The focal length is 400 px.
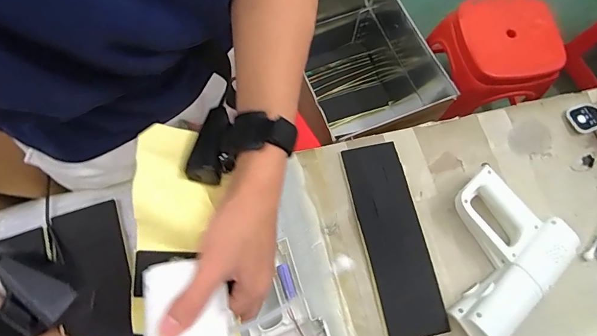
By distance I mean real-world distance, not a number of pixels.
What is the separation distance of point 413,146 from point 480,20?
0.717 metres

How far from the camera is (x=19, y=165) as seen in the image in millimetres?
618

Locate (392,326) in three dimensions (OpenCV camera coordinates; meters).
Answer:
(0.139, 0.233, 0.604)

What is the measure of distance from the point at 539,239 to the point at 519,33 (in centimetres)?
78.6

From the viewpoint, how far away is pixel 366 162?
2.279 feet

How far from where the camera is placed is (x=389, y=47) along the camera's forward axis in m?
1.440

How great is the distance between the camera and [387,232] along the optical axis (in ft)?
2.142

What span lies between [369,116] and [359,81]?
0.156 meters

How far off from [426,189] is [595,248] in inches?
10.90

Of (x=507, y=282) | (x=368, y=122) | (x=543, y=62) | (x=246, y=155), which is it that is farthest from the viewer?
(x=368, y=122)

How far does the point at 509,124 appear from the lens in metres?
0.732

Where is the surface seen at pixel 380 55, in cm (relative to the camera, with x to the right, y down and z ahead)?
(30.4, -41.6, 146.8)

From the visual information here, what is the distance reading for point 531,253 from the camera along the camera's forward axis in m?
0.586

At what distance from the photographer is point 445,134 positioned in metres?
0.721

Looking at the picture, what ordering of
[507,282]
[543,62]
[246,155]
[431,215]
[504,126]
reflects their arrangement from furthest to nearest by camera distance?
[543,62] > [504,126] > [431,215] > [507,282] > [246,155]

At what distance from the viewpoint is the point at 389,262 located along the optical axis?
634 millimetres

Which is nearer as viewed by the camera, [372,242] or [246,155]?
[246,155]

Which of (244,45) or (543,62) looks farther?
(543,62)

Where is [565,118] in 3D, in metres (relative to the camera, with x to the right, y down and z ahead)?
(0.482, -0.090, 0.720)

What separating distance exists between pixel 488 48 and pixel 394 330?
3.016ft

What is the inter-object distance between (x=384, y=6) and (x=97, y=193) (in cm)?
117.4

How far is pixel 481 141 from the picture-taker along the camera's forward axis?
72.1cm

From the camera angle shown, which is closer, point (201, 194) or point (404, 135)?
point (201, 194)
